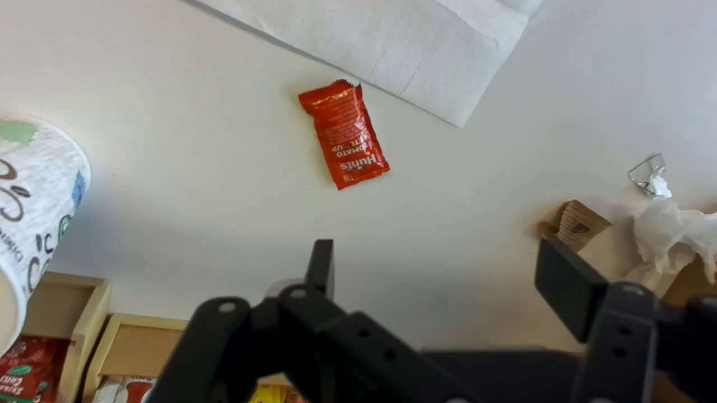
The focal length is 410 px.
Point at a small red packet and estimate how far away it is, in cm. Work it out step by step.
Location: (332, 102)
Edge pixels: (327, 86), (362, 180)
Size in the image = sqrt((362 - 327)^2 + (180 - 86)^2) = 100 px
Physical size ≈ 6.4 cm
Depth = focal length * physical size / size in the image = 410 * 6.4 / 100 = 26.2 cm
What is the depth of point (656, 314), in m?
0.107
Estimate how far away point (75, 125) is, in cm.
22.5
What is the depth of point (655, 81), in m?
0.280
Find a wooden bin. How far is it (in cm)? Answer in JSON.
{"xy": [68, 304], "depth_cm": 25.7}
